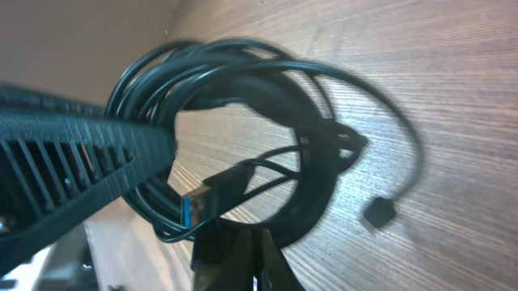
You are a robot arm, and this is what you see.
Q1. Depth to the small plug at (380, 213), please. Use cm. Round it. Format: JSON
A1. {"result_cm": 18}

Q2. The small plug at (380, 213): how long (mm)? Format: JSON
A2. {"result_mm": 27}

